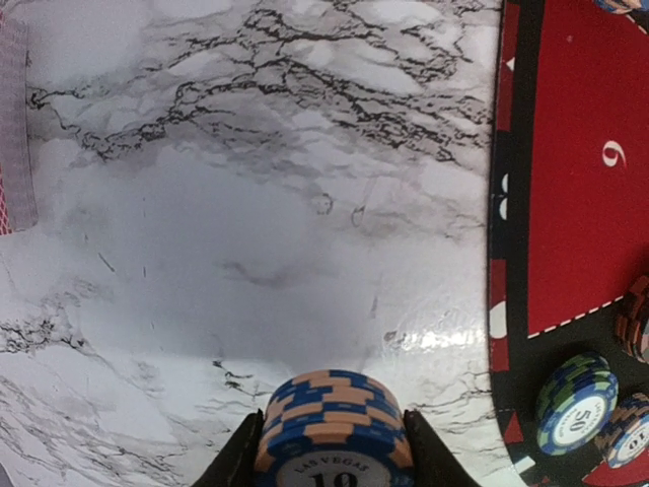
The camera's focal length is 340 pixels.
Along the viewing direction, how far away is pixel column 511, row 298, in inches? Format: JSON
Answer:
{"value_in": 4.2}
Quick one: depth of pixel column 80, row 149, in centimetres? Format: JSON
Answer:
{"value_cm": 9.6}
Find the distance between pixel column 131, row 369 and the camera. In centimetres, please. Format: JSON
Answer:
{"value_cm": 11.9}
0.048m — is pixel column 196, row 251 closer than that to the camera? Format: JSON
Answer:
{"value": false}
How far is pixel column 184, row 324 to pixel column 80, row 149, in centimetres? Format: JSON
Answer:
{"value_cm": 7.4}
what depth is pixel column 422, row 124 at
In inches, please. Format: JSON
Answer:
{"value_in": 3.7}
